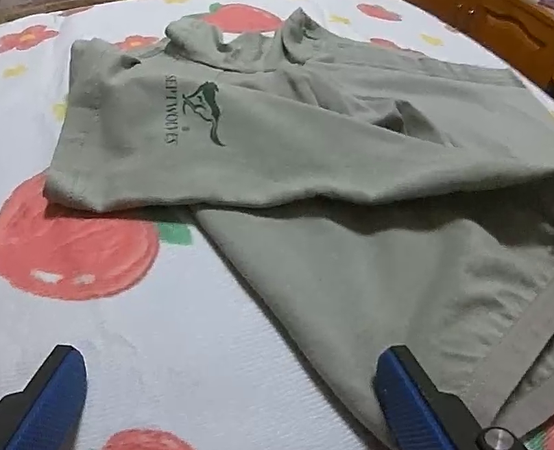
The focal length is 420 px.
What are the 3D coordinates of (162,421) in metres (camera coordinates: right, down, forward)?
(-0.030, 0.053, 0.104)

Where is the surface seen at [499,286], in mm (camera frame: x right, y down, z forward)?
(82, 21, 140)

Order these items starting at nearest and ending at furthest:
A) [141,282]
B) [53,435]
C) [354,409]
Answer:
[53,435]
[354,409]
[141,282]

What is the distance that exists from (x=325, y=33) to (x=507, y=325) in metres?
0.244

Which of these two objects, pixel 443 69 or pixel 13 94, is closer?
pixel 13 94

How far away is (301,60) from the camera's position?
253 millimetres

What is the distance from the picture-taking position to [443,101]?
0.254 m

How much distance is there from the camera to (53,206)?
151 mm

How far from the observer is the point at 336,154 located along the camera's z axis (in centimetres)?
16.9

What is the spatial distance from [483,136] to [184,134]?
0.569 feet

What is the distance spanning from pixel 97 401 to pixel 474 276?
13.0 cm

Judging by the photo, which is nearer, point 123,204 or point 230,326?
point 230,326

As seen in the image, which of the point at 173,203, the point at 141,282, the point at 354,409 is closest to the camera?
the point at 354,409

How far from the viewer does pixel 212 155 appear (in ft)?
0.554

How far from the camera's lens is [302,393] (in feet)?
0.383

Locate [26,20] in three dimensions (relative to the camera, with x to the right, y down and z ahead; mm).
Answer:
(-214, -185, 294)

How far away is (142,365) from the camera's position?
0.114 metres

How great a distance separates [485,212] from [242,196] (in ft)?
0.332

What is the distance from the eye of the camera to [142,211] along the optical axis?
0.514 feet

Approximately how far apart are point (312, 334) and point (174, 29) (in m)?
0.212

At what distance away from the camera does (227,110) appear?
0.579 feet

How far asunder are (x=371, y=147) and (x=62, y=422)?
14.8cm
